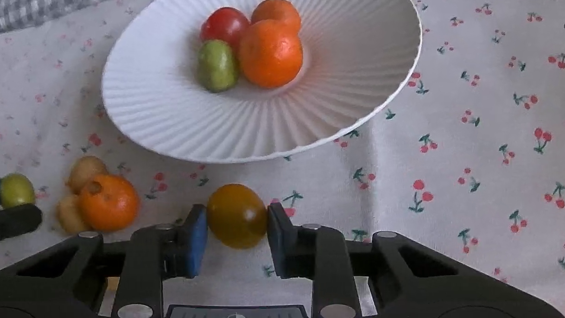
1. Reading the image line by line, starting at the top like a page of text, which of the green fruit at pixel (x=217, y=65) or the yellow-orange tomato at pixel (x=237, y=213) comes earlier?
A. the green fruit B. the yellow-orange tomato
A
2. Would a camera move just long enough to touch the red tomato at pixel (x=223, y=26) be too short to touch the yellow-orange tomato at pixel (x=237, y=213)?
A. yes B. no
B
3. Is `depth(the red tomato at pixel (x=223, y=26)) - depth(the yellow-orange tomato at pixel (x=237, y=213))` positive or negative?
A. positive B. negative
A
